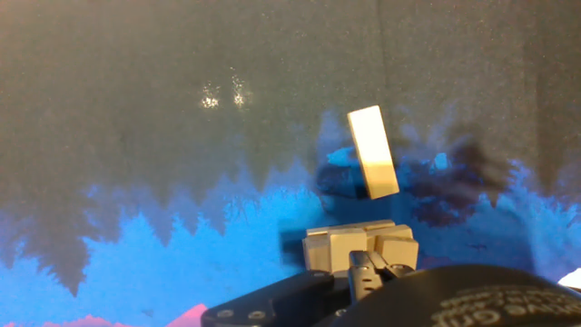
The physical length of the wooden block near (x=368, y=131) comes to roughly 3.1 inches.
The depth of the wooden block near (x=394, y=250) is 10.5 inches.
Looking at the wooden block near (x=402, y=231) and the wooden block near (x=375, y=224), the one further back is the wooden block near (x=375, y=224).
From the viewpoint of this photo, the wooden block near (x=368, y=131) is 13.9 inches away.
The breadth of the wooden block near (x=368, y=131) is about 1.1 inches.
